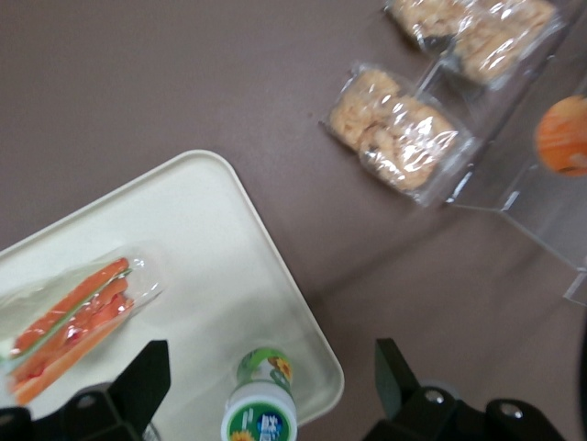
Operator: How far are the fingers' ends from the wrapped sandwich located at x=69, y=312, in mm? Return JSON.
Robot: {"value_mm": 187}
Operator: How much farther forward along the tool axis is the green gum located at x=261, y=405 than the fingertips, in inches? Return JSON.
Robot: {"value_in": 3.2}
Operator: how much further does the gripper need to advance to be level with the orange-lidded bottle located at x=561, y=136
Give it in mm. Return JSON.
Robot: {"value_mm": 70}
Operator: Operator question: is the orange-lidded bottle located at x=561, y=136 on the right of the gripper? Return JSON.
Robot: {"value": true}
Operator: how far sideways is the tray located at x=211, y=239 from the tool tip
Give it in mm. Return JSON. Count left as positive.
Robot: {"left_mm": 69}
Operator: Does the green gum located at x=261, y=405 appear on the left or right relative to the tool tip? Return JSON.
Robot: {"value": "left"}
